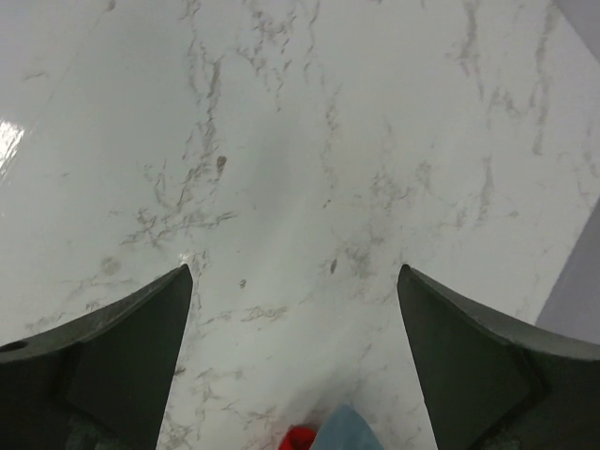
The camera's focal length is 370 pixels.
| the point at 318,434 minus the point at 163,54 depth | 1.7 in |
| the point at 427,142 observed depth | 13.3 in |
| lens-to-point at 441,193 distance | 13.8 in |
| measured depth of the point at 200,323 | 11.2 in |
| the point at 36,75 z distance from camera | 8.9 in |
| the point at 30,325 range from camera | 9.6 in |
